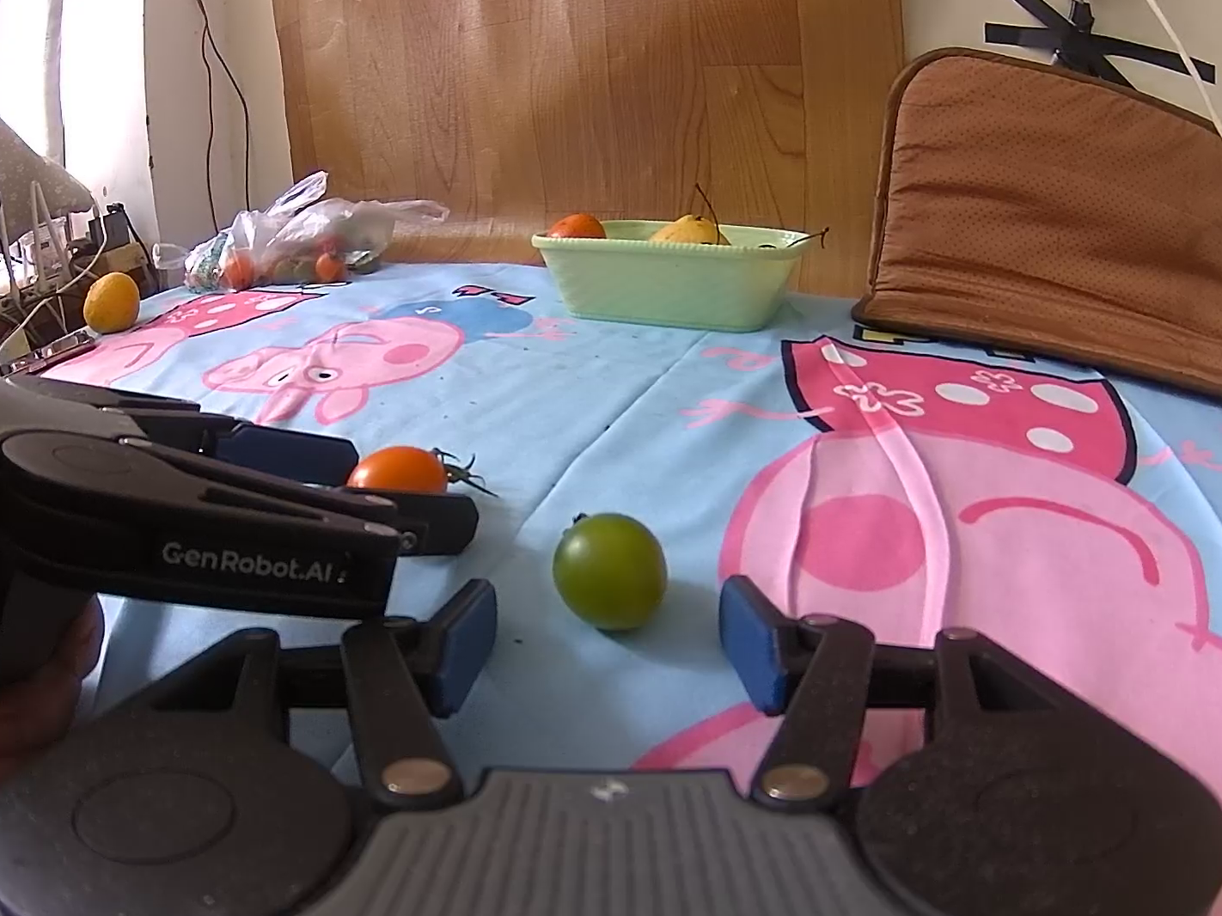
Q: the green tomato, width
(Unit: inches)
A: Looks like 1 inch.
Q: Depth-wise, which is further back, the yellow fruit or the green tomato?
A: The yellow fruit lies farther out.
